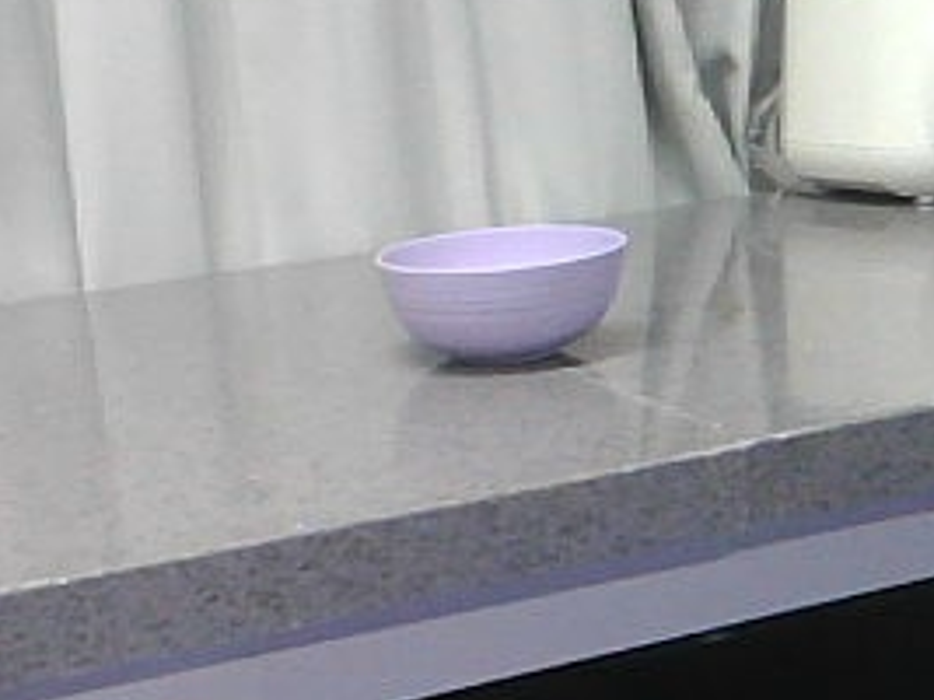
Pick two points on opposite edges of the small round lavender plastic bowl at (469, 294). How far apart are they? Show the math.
Real size ≈ 11.7 cm
Endpoints: (386, 294), (613, 294)
Size in the image = 613 - 386 = 227 px
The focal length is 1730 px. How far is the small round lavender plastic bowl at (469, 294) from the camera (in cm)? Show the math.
Depth = focal length × real size / size in the image = 1730 × 11.7 / 227 = 89.2 cm
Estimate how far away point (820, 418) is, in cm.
76.2
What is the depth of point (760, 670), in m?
0.787
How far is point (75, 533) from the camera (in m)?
0.701
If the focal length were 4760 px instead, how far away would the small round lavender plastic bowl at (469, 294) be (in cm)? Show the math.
Depth = focal length × real size / size in the image = 4760 × 11.7 / 227 = 245.3 cm
